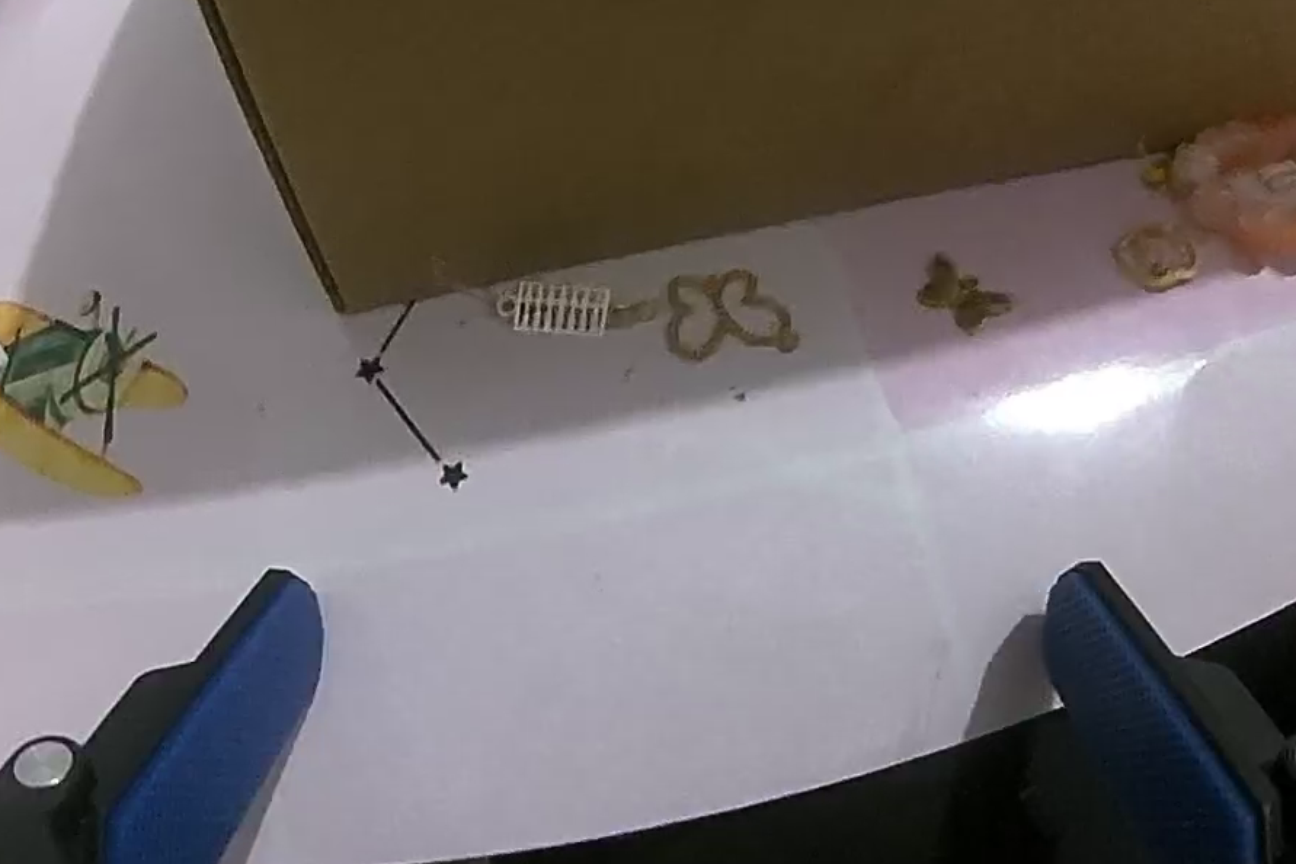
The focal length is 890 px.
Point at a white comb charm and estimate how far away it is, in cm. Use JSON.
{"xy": [553, 309], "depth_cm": 15.3}
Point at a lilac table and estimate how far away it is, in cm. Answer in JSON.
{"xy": [652, 553], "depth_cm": 12.6}
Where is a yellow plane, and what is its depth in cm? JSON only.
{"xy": [41, 399], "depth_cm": 14.1}
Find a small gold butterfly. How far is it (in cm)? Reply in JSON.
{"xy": [959, 293], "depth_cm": 15.5}
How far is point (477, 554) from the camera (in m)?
0.126
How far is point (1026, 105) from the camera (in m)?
0.152
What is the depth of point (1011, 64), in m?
0.142
